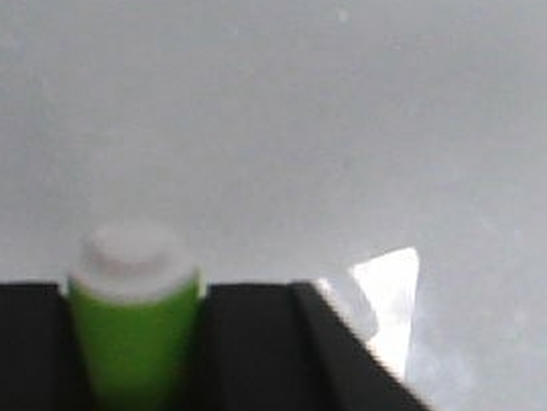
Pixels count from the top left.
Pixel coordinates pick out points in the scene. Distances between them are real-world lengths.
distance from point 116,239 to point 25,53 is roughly 5 cm
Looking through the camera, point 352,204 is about 16 cm away.
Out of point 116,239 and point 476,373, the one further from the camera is point 476,373.
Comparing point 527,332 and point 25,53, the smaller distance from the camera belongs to point 25,53.
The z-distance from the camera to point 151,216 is 16 cm.
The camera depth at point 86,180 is 15 cm.
